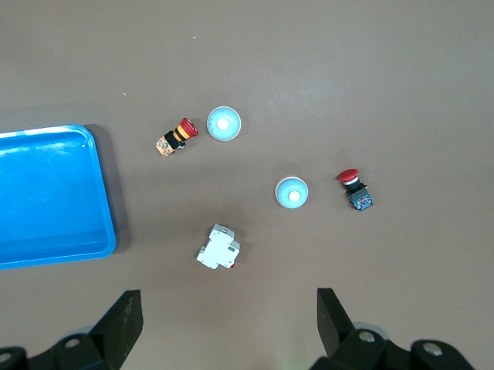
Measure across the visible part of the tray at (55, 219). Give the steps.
True span ≈ 26.6 cm
Opposite edges: (43, 128), (58, 262)
Apparent span = √((58 - 43)² + (262 - 128)²) = 135 px
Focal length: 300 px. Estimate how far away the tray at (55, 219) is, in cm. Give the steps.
Distance = focal length × true span / apparent span = 300 × 26.6 / 135 = 59.1 cm
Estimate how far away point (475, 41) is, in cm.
53.5
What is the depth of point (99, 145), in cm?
57.8
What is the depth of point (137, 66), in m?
0.548
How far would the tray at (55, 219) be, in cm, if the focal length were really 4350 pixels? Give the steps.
Distance = focal length × true span / apparent span = 4350 × 26.6 / 135 = 857.1 cm
